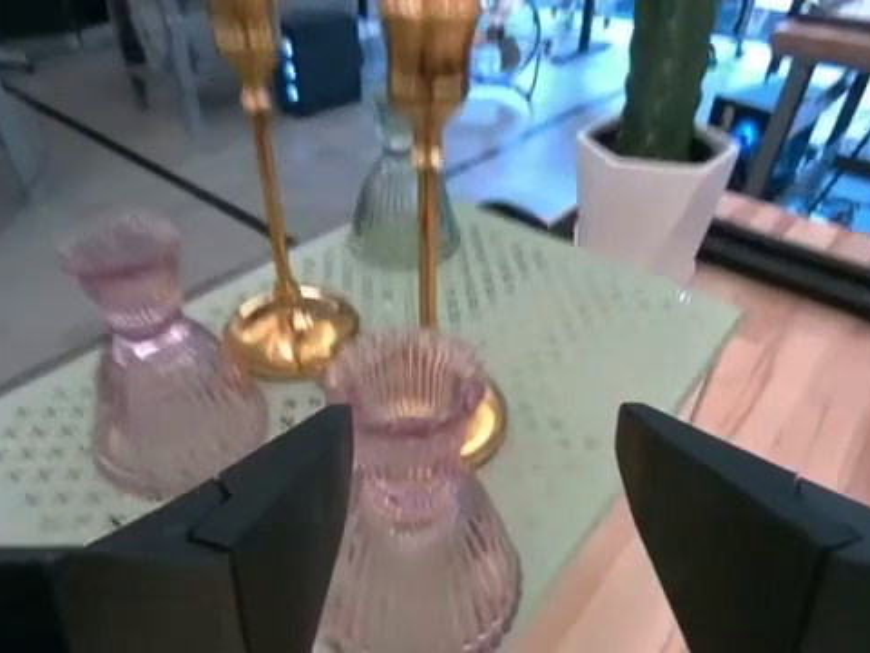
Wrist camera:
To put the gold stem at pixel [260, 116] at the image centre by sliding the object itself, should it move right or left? right
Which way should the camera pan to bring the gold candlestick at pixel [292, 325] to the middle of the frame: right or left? left
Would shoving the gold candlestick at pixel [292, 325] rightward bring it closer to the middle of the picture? yes
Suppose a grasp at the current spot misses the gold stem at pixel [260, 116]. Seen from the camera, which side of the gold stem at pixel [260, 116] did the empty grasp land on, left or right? right
